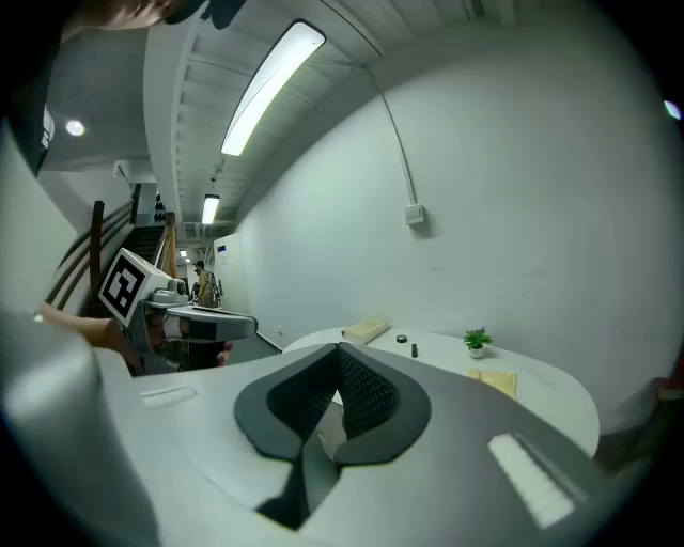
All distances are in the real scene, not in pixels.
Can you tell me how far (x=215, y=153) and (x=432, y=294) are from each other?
8.220 feet

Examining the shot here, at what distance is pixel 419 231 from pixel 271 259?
5.442 ft

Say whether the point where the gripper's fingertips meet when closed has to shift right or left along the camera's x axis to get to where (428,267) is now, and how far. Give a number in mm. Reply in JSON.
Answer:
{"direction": "right", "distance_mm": 409}

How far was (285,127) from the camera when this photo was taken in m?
1.316

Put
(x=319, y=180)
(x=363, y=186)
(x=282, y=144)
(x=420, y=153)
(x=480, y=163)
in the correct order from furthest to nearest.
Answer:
1. (x=282, y=144)
2. (x=319, y=180)
3. (x=363, y=186)
4. (x=420, y=153)
5. (x=480, y=163)

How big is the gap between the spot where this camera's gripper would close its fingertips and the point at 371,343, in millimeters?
716

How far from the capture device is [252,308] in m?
2.731

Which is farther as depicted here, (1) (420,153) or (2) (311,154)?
(2) (311,154)

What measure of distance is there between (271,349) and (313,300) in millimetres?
1700

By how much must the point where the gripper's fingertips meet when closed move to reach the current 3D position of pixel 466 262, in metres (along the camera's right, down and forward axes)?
(0.536, -0.076, 0.487)

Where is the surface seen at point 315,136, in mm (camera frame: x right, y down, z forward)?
(-226, -1106, 1132)

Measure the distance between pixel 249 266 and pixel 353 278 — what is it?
2.257 metres

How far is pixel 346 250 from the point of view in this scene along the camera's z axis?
1.042 meters

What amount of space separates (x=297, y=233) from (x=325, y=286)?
564 millimetres

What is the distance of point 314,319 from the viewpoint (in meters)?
1.378

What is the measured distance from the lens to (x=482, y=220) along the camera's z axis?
53.0 centimetres

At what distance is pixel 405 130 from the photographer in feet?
2.206

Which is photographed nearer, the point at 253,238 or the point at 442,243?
the point at 442,243

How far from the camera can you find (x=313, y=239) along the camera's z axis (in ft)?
4.140

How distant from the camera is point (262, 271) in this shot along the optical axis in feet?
7.020

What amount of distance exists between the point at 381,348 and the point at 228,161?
254.0cm

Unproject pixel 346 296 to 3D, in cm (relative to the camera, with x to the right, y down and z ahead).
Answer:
(2.8, 19.6, 108.5)

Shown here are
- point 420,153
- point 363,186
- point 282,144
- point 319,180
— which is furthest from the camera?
point 282,144

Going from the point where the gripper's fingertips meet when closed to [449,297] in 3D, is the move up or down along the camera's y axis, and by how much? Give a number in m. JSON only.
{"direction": "down", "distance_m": 0.084}

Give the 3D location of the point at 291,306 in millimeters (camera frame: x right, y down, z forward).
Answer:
(-544, 407, 1641)

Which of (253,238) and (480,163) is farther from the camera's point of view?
(253,238)

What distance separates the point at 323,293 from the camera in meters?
1.252
